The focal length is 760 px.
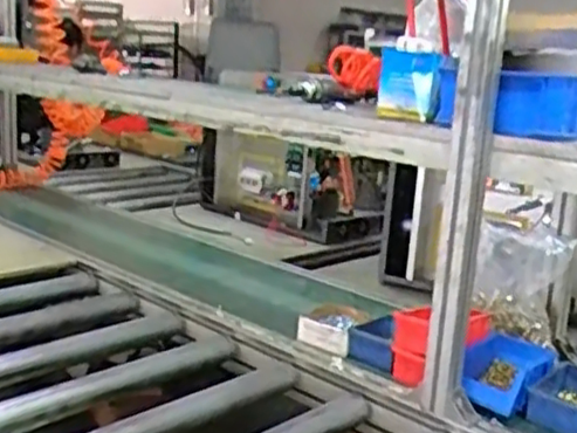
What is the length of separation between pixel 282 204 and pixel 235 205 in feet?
0.760

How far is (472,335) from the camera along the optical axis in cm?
113.7

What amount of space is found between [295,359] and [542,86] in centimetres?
58.6

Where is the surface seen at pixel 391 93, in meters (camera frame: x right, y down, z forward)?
(0.157, -0.188, 1.151)

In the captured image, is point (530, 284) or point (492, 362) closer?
point (492, 362)

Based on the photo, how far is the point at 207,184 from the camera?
224.4 centimetres

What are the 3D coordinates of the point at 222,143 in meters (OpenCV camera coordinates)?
(-0.185, -0.206, 2.134)

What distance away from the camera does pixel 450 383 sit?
1.062 meters

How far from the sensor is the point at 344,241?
204.2cm

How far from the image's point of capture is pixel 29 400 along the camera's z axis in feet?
3.466

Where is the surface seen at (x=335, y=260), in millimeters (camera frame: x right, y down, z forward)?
(124, 117, 2011)

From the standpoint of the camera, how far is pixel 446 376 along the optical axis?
105.8cm

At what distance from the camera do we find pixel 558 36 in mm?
992

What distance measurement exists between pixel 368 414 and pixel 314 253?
0.916 m

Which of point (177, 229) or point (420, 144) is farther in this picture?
point (177, 229)

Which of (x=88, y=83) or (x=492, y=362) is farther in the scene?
(x=88, y=83)

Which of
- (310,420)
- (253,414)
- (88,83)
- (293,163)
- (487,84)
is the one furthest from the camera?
(293,163)

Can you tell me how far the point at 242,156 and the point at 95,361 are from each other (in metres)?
0.936

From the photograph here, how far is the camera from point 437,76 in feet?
3.490

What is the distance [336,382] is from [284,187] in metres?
0.944

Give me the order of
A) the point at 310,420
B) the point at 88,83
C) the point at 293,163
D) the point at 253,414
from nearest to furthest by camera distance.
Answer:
the point at 310,420 → the point at 253,414 → the point at 88,83 → the point at 293,163

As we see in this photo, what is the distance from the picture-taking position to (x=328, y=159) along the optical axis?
2.009 m

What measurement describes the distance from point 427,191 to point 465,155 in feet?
1.872
